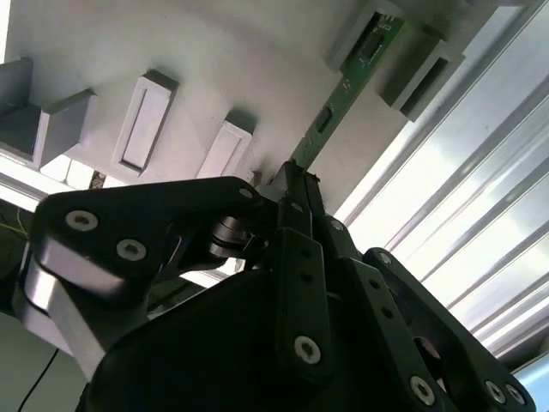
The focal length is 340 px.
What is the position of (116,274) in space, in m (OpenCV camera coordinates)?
(-0.031, 0.014, 0.067)

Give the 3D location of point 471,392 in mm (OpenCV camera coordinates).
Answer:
(48, 46, 81)

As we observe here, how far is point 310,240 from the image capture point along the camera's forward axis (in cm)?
10.1

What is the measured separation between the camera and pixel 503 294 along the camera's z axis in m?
0.265

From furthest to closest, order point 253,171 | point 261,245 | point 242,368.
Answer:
point 253,171, point 261,245, point 242,368

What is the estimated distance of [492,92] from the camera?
18.7 centimetres

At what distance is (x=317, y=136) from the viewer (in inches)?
6.27

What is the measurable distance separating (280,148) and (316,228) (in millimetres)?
85

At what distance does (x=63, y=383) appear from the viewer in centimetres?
148.1

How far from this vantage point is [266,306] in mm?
78

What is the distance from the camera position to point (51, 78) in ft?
0.606

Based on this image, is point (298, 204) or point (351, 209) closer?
point (298, 204)

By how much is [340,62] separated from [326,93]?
2.9cm

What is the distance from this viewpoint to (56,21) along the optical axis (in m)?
0.169

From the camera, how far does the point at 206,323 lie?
68mm

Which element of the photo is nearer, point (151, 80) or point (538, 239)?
point (151, 80)

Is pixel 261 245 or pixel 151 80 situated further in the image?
pixel 151 80

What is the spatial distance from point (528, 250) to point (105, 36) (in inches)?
11.91

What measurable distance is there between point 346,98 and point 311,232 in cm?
6.8

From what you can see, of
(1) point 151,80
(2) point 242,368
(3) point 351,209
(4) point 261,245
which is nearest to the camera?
(2) point 242,368

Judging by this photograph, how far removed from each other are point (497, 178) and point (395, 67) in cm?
10.4

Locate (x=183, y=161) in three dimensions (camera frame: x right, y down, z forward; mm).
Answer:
(-55, -25, 207)
